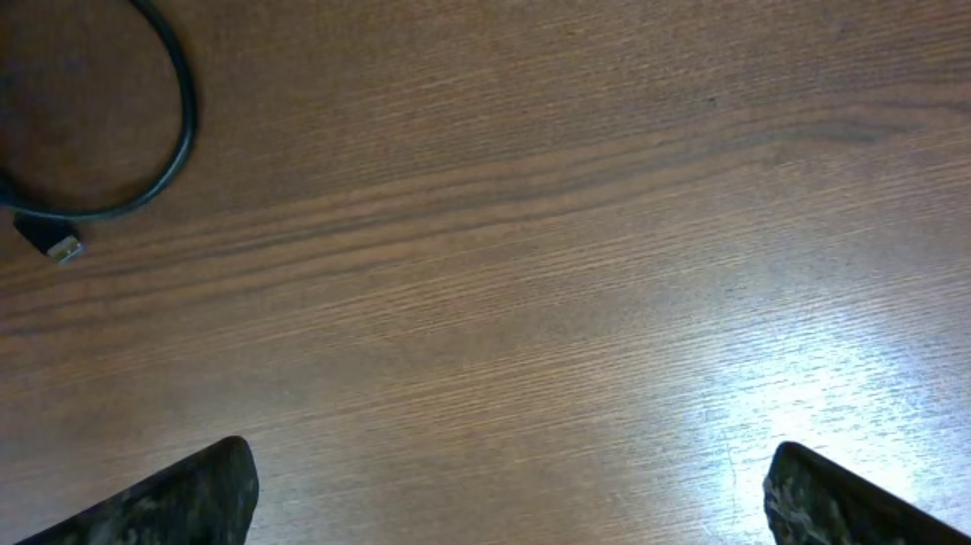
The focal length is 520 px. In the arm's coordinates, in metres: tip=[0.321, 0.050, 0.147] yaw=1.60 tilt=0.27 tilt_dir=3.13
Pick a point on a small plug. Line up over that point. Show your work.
Small plug: at (52, 235)
Going straight down, the gripper lands at: (508, 306)
Gap right in the image ≈ -0.216 m
Gap up in the image ≈ 0.034 m
Image right, in the arm's axes = (cos(yaw), sin(yaw)) = (cos(1.60), sin(1.60)) = (-0.029, 1.000)
Image up, in the arm's axes = (-sin(yaw), cos(yaw)) = (-1.000, -0.029)
Move = gap right × image right + gap up × image up = -0.216 × (-0.029, 1.000) + 0.034 × (-1.000, -0.029) = (-0.028, -0.217) m
Goal = tip + move = (0.321, 0.050) + (-0.028, -0.217) = (0.293, -0.167) m
Length of the move = √((-0.028)² + (-0.217)²) = 0.219 m
Lined up already (within 0.02 m)? 0.219 ≥ 0.02, so no
